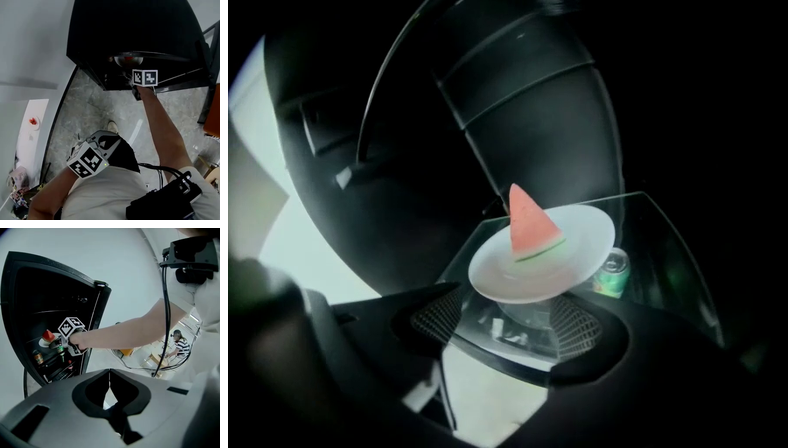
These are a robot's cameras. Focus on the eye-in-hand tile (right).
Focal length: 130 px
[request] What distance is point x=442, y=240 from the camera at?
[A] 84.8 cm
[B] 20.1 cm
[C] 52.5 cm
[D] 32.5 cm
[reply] [B]
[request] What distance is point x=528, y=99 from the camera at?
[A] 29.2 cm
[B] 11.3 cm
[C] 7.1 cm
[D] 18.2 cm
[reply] [D]
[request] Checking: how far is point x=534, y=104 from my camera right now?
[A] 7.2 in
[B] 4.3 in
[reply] [A]
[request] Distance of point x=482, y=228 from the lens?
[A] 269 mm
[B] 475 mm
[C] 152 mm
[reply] [A]
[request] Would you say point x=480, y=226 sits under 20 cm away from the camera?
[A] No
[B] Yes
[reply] [A]
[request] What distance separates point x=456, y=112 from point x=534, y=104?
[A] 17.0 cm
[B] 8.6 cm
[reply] [A]
